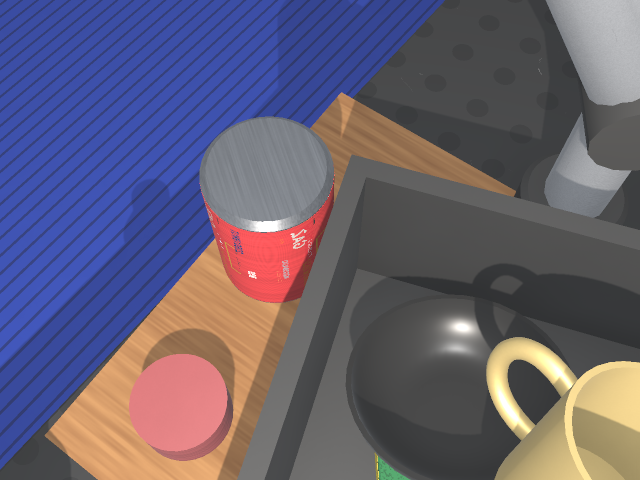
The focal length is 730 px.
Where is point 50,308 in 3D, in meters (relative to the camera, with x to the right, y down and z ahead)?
(-0.443, 0.113, 1.209)

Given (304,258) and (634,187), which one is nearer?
(304,258)

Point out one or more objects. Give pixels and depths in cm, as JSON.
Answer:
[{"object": "cylinder", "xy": [181, 407], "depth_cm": 42.1}, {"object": "bowl", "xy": [442, 386], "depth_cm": 42.5}]

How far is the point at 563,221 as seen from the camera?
0.37 m

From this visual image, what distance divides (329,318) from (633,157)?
182 millimetres

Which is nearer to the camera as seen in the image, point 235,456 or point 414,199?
point 414,199

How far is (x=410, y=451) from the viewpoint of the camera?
395 mm

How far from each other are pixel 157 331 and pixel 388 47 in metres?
1.10

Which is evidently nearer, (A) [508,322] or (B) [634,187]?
(A) [508,322]

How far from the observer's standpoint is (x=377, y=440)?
388mm

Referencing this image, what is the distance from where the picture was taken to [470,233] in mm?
402

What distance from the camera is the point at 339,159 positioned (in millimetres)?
531

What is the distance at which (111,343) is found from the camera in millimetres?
1182

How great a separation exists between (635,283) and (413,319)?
12.4 cm

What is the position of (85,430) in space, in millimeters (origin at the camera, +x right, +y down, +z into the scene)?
(-142, 116, 446)

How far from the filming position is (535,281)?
42.8 centimetres

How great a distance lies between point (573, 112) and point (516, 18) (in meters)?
0.10

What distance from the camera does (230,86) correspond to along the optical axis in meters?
1.41
